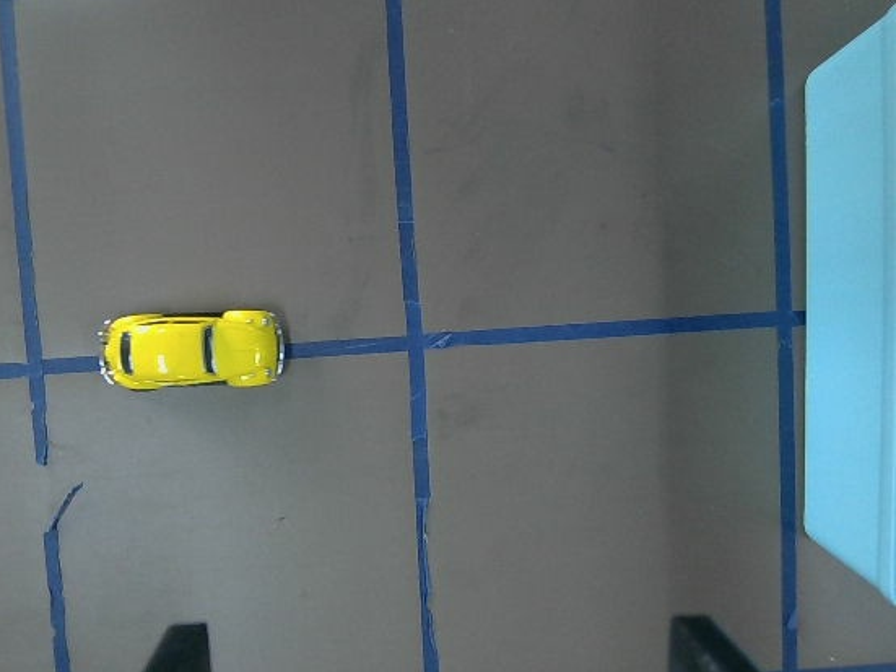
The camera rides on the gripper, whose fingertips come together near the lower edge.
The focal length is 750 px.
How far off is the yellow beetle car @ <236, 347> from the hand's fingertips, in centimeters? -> Around 31.1 cm to the yellow beetle car @ <236, 347>.
